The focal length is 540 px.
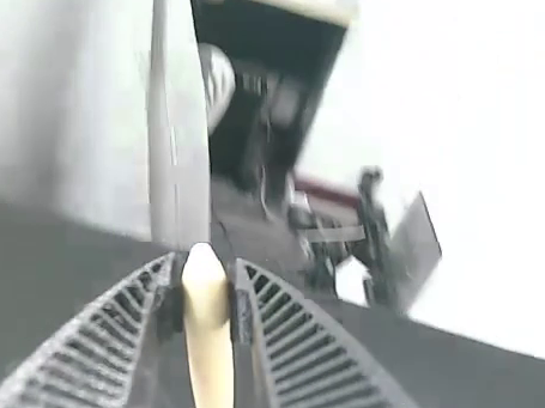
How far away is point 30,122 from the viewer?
595mm

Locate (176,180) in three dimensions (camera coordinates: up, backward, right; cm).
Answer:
(2.9, -65.4, -11.7)

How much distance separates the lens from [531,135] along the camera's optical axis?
3.499 ft

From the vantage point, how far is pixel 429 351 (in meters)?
0.454

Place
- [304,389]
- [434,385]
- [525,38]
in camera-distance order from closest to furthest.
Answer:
[304,389] < [434,385] < [525,38]

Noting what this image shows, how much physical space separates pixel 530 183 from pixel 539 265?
16.1 centimetres

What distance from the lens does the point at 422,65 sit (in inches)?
47.26

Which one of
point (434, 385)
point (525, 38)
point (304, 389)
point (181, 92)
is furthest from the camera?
point (525, 38)

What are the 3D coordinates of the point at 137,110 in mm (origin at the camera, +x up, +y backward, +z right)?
(104, -594, -151)

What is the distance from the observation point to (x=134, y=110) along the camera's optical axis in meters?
0.594

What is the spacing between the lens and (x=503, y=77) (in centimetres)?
107.9

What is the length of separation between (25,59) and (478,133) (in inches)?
35.51

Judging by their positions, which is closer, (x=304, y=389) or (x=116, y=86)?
(x=304, y=389)

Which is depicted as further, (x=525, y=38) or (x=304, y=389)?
(x=525, y=38)

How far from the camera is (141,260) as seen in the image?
1.476 feet

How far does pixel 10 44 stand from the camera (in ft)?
1.761

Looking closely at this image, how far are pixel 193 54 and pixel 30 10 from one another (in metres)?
0.167

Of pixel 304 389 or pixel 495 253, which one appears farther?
pixel 495 253

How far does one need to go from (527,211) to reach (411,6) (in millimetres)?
493

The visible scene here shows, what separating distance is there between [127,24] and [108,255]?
24.5 centimetres

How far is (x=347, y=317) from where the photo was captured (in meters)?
0.460

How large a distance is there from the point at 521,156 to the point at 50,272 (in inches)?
37.32

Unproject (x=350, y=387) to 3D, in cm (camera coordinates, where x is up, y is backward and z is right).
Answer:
(-2.9, -8.9, 1.2)
